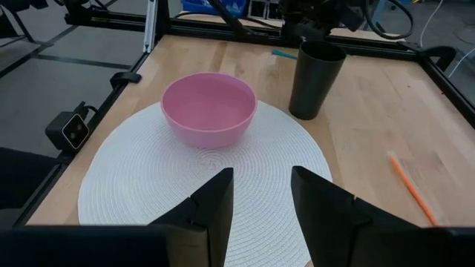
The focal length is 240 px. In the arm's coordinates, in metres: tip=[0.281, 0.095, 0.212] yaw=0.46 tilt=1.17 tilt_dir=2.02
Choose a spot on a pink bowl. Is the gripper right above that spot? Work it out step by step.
Pink bowl: pixel (210, 107)
Going straight down, the gripper lands: below the picture
Gap right in the picture ≈ -0.056 m
Gap up in the picture ≈ 0.286 m
Picture right, in the arm's axes = (cos(yaw), sin(yaw)) = (cos(0.46), sin(0.46)) = (0.896, 0.444)
Picture up, in the arm's axes = (-sin(yaw), cos(yaw)) = (-0.444, 0.896)
Move = gap right × picture right + gap up × picture up = -0.056 × (0.896, 0.444) + 0.286 × (-0.444, 0.896) = (-0.177, 0.231) m
New position = tip + move = (0.281, 0.095) + (-0.177, 0.231) = (0.104, 0.326) m
Distance to move = √((-0.177)² + 0.231²) = 0.291 m
Lined up (within 0.02 m)? 0.291 ≥ 0.02, so no
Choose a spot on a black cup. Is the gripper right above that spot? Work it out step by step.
Black cup: pixel (316, 78)
Going straight down, the gripper lands: below the picture
Gap right in the picture ≈ 0.124 m
Gap up in the picture ≈ 0.289 m
Picture right, in the arm's axes = (cos(yaw), sin(yaw)) = (cos(0.46), sin(0.46)) = (0.896, 0.444)
Picture up, in the arm's axes = (-sin(yaw), cos(yaw)) = (-0.444, 0.896)
Move = gap right × picture right + gap up × picture up = 0.124 × (0.896, 0.444) + 0.289 × (-0.444, 0.896) = (-0.017, 0.314) m
New position = tip + move = (0.281, 0.095) + (-0.017, 0.314) = (0.264, 0.409) m
Distance to move = √((-0.017)² + 0.314²) = 0.314 m
Lined up (within 0.02 m)? 0.314 ≥ 0.02, so no
